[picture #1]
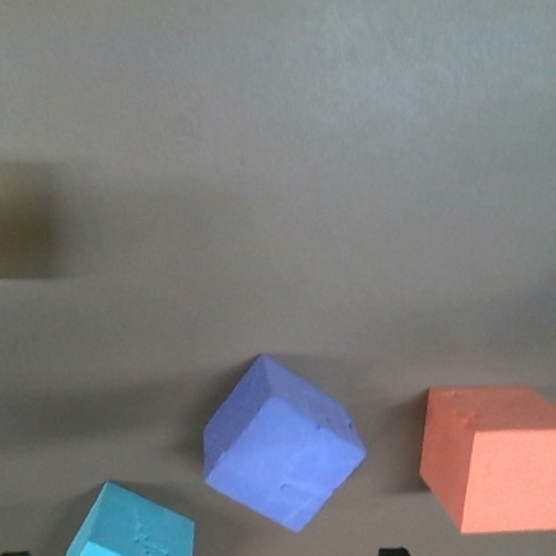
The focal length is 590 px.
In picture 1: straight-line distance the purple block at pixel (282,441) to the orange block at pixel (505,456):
114mm.
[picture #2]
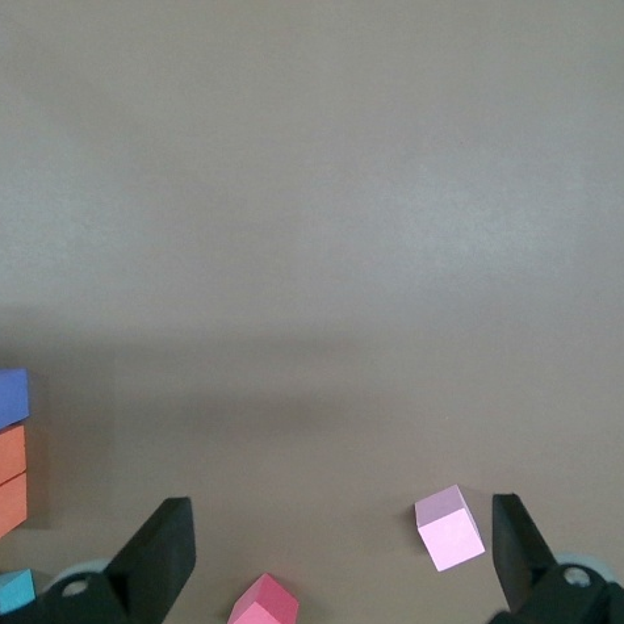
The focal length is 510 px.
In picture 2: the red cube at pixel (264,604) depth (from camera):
602mm.
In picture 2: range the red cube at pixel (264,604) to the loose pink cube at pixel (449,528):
240mm.
